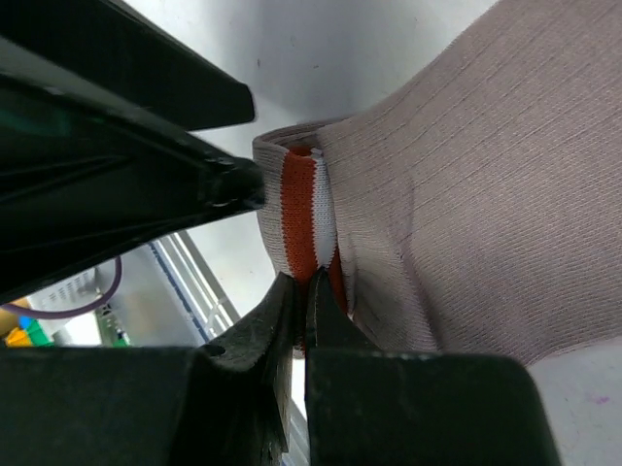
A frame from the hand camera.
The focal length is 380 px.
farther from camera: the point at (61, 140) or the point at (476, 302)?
point at (476, 302)

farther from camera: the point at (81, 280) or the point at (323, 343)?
point at (81, 280)

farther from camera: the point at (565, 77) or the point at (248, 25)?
point at (248, 25)

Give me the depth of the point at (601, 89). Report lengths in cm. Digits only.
7.7

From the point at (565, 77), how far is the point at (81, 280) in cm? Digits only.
73.2

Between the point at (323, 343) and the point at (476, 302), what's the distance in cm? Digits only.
5.3

